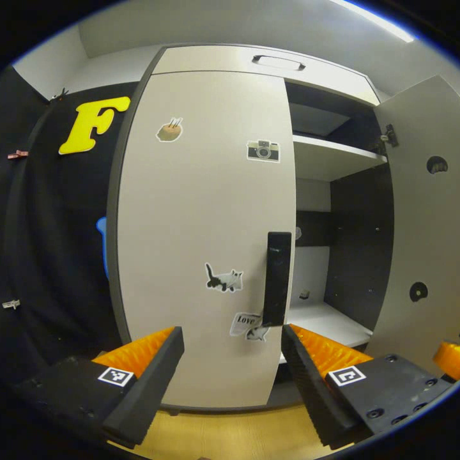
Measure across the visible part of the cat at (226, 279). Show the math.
Physical span ≈ 4.7 cm
Edge pixels: (208, 276), (241, 283)
Span in the image = √((241 − 208)² + (283 − 276)²) = 34 px
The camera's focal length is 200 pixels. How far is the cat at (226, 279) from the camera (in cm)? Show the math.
Depth = focal length × physical span ÷ span in the image = 200 × 4.7 ÷ 34 = 27.6 cm
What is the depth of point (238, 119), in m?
0.270
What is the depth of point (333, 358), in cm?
8.4
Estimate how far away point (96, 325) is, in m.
0.641
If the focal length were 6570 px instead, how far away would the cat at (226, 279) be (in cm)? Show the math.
Depth = focal length × physical span ÷ span in the image = 6570 × 4.7 ÷ 34 = 908.2 cm
